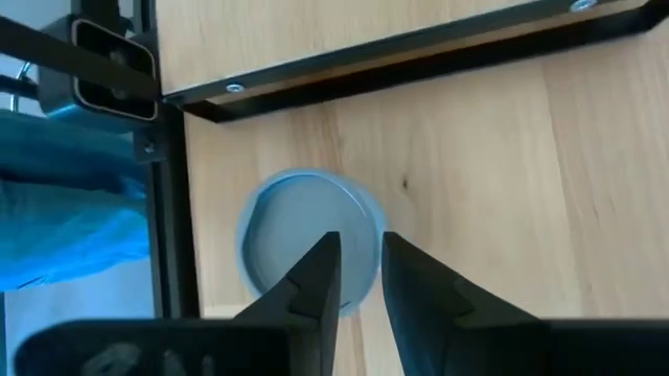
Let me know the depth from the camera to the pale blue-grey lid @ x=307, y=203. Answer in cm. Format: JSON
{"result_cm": 14.1}

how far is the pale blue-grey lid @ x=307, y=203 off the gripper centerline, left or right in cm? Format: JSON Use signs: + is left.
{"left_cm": 2.2}

